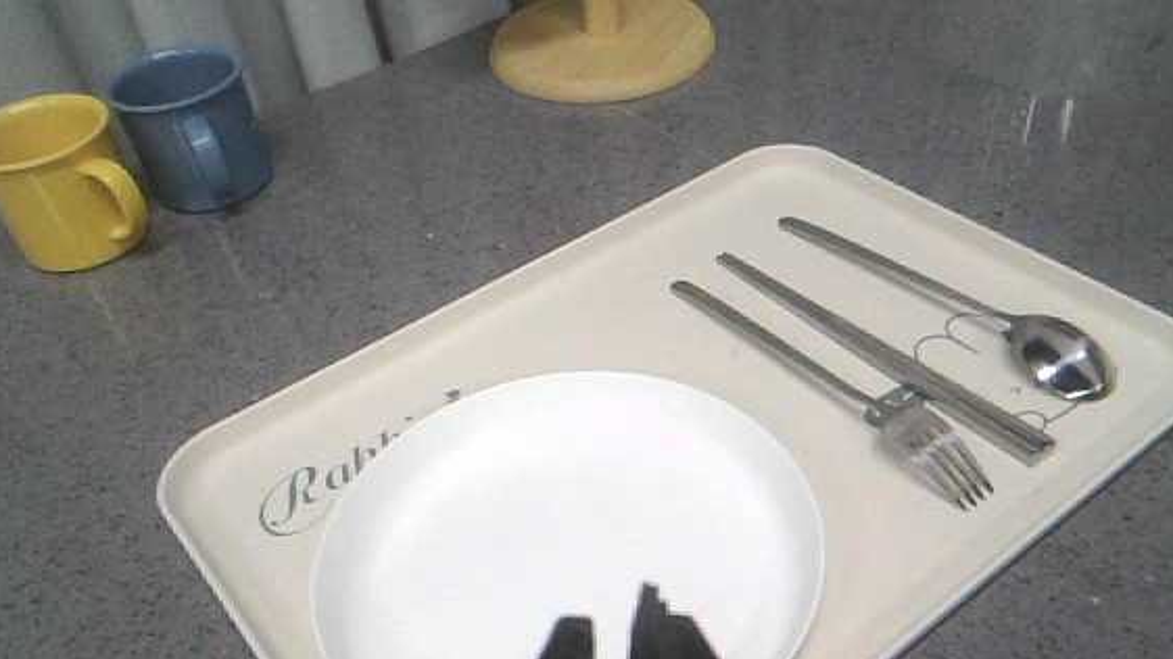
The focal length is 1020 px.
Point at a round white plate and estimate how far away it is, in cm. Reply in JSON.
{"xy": [545, 495], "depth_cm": 40.5}
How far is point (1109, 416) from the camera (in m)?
0.415
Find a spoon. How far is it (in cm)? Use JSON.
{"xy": [1059, 355], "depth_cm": 43.0}
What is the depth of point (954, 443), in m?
0.396
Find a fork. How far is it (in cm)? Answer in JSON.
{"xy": [921, 436], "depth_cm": 39.6}
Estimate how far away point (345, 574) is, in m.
0.371
